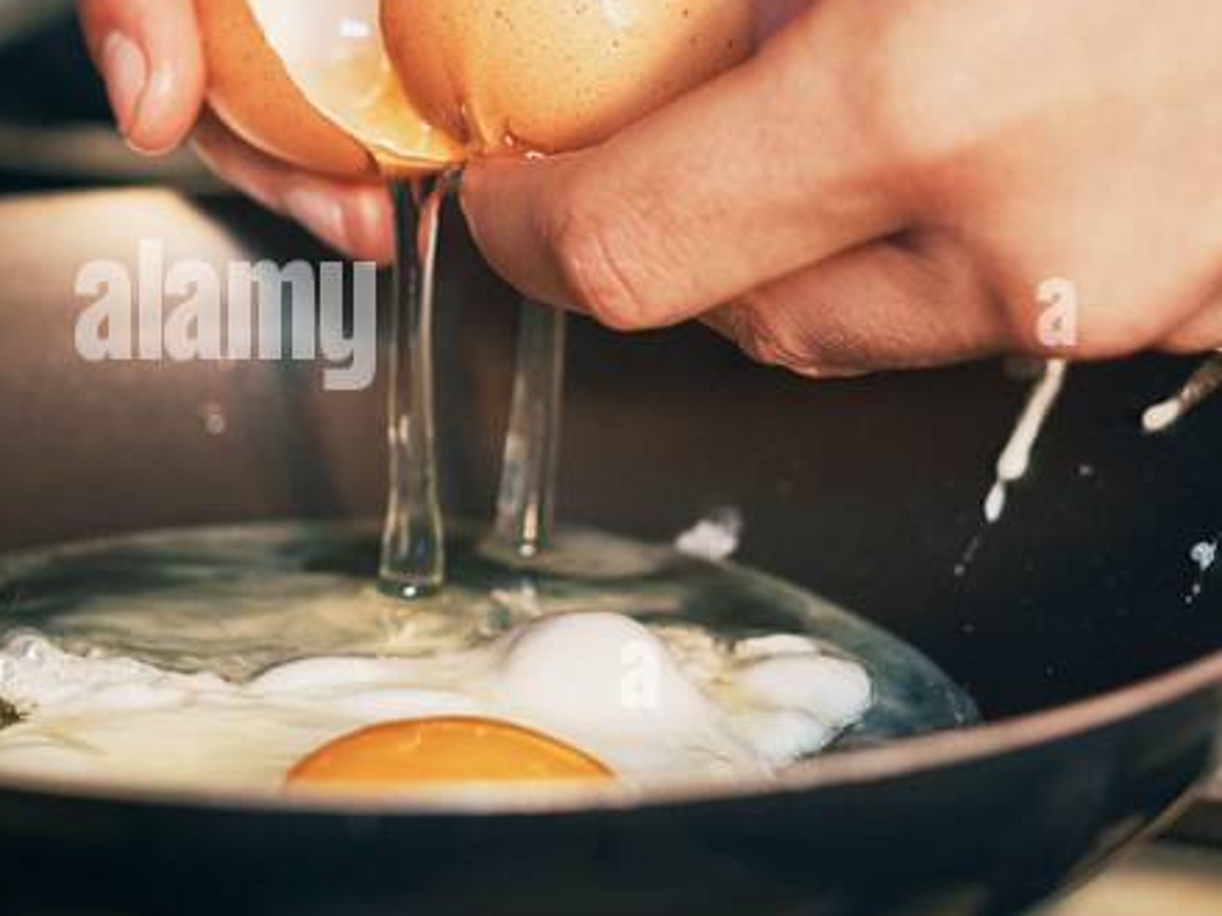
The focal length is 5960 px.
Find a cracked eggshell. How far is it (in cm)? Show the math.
Location: (552, 15)
Edge pixels: (379, 1), (752, 29)
Size in the image = √((752 - 379)² + (29 - 1)²) = 374 px
True size ≈ 4.7 cm
Depth = focal length × true size / size in the image = 5960 × 4.7 / 374 = 74.9 cm
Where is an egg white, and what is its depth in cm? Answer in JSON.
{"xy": [335, 700], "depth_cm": 76.7}
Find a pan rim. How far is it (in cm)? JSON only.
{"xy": [318, 811], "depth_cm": 61.2}
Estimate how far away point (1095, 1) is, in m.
0.71
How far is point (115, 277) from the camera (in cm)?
85.1
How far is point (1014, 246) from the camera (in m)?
0.73
